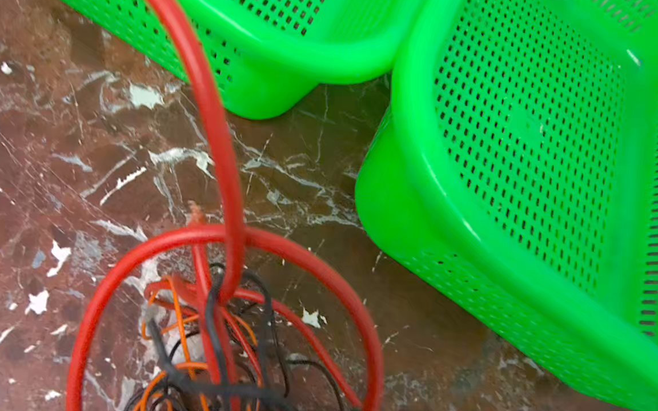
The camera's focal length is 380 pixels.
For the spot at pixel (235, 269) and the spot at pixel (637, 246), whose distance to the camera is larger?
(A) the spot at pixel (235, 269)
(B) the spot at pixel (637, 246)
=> B
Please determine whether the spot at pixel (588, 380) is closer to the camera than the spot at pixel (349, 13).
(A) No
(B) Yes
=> B
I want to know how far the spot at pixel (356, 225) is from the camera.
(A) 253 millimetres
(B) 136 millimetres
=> A
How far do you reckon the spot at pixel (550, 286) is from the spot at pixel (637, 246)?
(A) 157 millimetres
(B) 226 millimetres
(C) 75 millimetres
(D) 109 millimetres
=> B
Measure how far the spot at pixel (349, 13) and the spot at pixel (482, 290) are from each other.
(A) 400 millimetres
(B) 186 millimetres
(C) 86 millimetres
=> B
